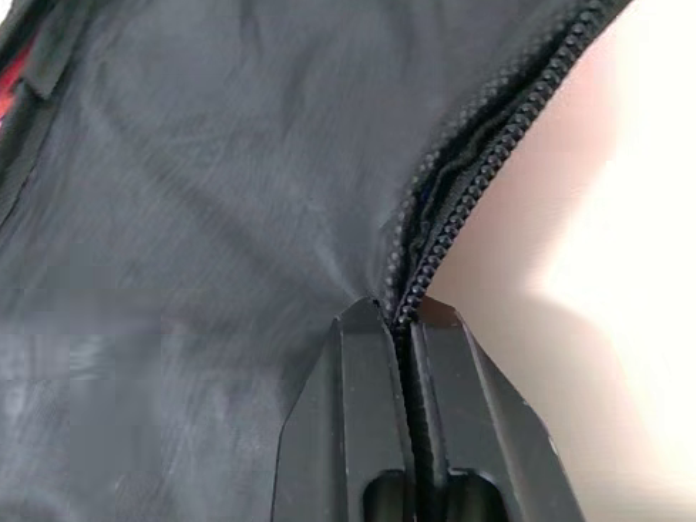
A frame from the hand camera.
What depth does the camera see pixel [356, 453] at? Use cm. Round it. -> roughly 6 cm
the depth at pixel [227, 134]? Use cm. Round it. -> roughly 12 cm
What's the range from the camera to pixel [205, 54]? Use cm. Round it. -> roughly 13 cm
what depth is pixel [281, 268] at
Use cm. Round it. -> roughly 11 cm
